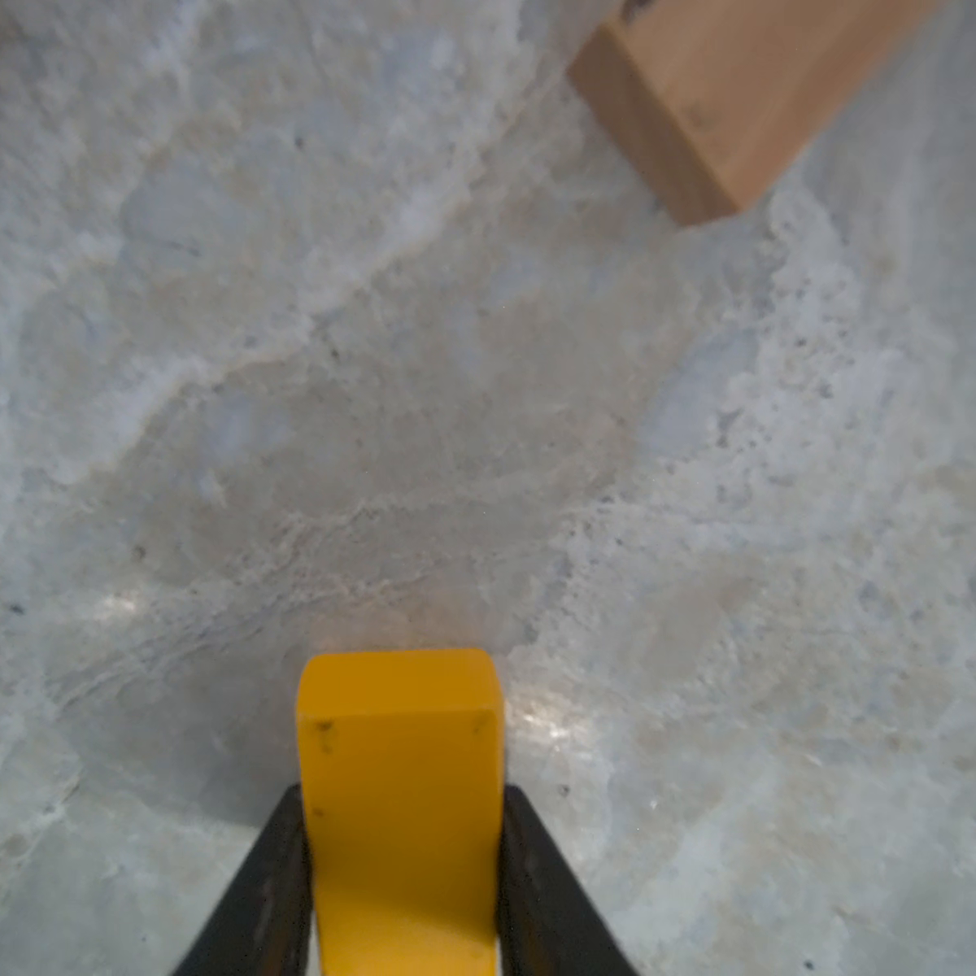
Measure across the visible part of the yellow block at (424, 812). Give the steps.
True size ≈ 2.7 cm
Edges: (305, 812), (501, 812)
Apparent size = 501 − 305 = 196 px
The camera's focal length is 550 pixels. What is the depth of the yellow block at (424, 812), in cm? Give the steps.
Depth = focal length × true size ÷ apparent size = 550 × 2.7 ÷ 196 = 7.6 cm
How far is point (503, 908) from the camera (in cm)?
8.4
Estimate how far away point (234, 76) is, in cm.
6.5
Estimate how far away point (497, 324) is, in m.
0.07
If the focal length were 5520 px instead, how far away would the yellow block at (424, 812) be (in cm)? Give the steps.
Depth = focal length × true size ÷ apparent size = 5520 × 2.7 ÷ 196 = 76.0 cm
